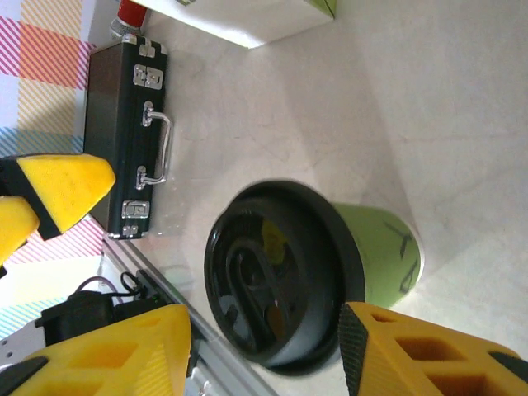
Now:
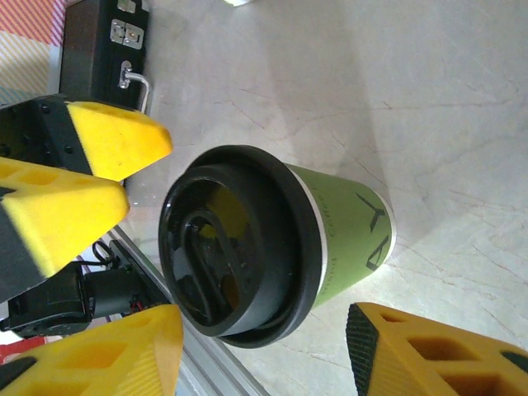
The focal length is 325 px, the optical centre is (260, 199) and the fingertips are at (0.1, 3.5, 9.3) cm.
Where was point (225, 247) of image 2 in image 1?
[269, 277]
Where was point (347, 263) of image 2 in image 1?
[382, 290]
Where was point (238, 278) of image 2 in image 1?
[282, 307]
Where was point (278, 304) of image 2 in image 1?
[322, 333]
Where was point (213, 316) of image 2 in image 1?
[258, 345]
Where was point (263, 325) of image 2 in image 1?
[308, 355]
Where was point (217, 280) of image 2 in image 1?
[261, 310]
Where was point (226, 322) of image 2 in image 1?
[270, 351]
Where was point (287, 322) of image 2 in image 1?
[331, 352]
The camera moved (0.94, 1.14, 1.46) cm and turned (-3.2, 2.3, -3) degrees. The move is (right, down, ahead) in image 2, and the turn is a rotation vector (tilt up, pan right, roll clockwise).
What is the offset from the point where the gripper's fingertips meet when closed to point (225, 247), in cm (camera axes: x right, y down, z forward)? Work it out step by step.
Match in image 1: (269, 277)
Lens distortion: small
Without the rotation = (269, 277) rotated by (3.2, -2.3, 3) degrees = (252, 258)
Parallax in x = 252 - 225 = 27 px
Pixels from centre = 252 - 260 = -8 px
Depth = (focal length * move right - pixels from centre * move ahead) / parallax = (325 * 0.94 - (-8) * 1.46) / 27 = (305.5 - (-11.68)) / 27 = 317.18 / 27 = 11.7 cm
Right of the camera = (x - centre x) * depth / focal length = (225 - 260) * 11.7 / 325 = -1.3 cm
Down from the camera = (y - centre y) * depth / focal length = (247 - 199) * 11.7 / 325 = 1.7 cm
Offset = (right, down, depth) - fingertips = (-1.3, 1.7, 11.7) - (0.1, 3.5, 9.3) = (-1.4, -1.8, 2.4) cm
Would the fingertips close on that exact spot? no
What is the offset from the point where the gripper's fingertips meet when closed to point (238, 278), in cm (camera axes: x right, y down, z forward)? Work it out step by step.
Match in image 1: (282, 307)
Lens distortion: small
Without the rotation = (282, 307) rotated by (3.2, -2.3, 3) degrees = (264, 288)
Parallax in x = 264 - 238 = 26 px
Pixels from centre = 264 - 260 = 4 px
Depth = (focal length * move right - pixels from centre * move ahead) / parallax = (325 * 0.94 - 4 * 1.46) / 26 = (305.5 - 5.84) / 26 = 299.66 / 26 = 11.5 cm
Right of the camera = (x - centre x) * depth / focal length = (238 - 260) * 11.5 / 325 = -0.8 cm
Down from the camera = (y - centre y) * depth / focal length = (278 - 199) * 11.5 / 325 = 2.8 cm
Offset = (right, down, depth) - fingertips = (-0.8, 2.8, 11.5) - (0.1, 3.5, 9.3) = (-0.9, -0.7, 2.2) cm
Would the fingertips close on that exact spot? no
